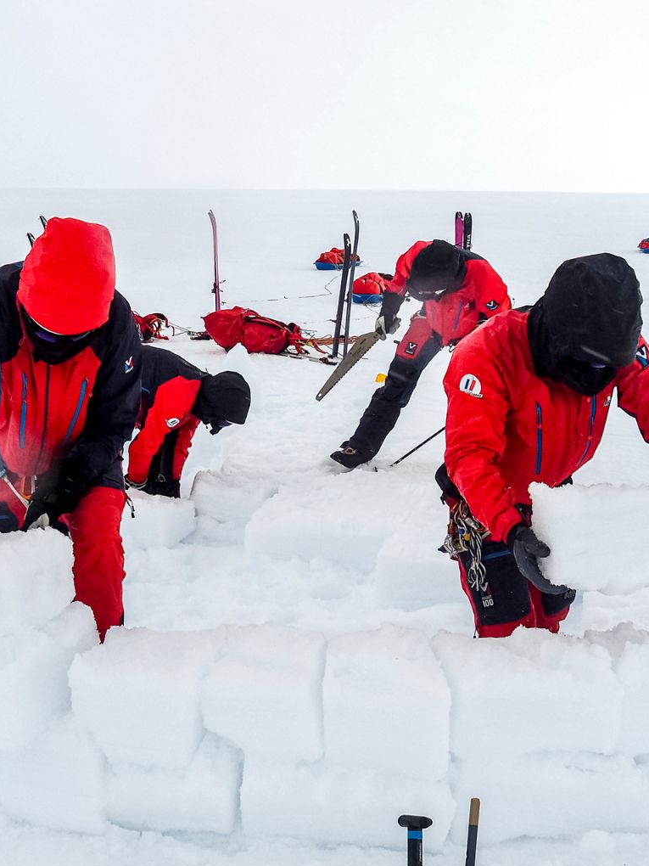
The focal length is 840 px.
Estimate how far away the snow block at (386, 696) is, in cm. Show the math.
Endpoints: (386, 630), (386, 773)
Actual span: about 29.9 cm
Span in the image = 773 - 630 = 143 px
Distance from the camera = focal length * actual span / span in the image = 840 * 29.9 / 143 = 175.6 cm
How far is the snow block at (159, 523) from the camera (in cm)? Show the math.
Endpoints: (123, 524), (196, 524)
Actual span: about 31.4 cm
Span in the image = 196 - 123 = 73 px
Distance from the camera = focal length * actual span / span in the image = 840 * 31.4 / 73 = 361.3 cm
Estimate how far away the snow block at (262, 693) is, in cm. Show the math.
Endpoints: (264, 626), (264, 760)
Actual span: about 28.3 cm
Span in the image = 760 - 626 = 134 px
Distance from the camera = focal length * actual span / span in the image = 840 * 28.3 / 134 = 177.4 cm
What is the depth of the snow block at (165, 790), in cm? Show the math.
Endpoints: (106, 783), (240, 783)
Actual span: about 29.2 cm
Span in the image = 240 - 106 = 134 px
Distance from the camera = focal length * actual span / span in the image = 840 * 29.2 / 134 = 183.0 cm
